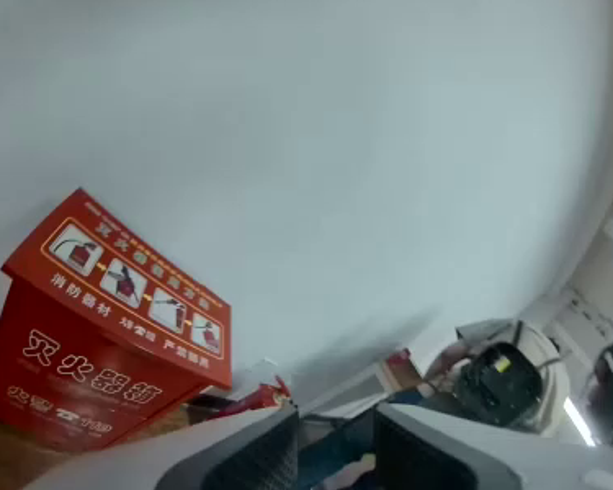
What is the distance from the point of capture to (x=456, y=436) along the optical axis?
0.176ft

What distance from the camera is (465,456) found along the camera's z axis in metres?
0.042

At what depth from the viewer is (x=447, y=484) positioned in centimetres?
4.3

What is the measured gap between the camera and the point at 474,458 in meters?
0.040

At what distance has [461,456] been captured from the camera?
4.2 centimetres

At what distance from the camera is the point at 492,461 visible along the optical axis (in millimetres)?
36

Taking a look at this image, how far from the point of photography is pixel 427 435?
0.059 metres

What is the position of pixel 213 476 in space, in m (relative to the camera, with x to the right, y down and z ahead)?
(-0.028, 0.060, 0.048)

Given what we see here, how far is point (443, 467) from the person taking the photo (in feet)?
0.150

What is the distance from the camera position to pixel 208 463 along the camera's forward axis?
0.168ft
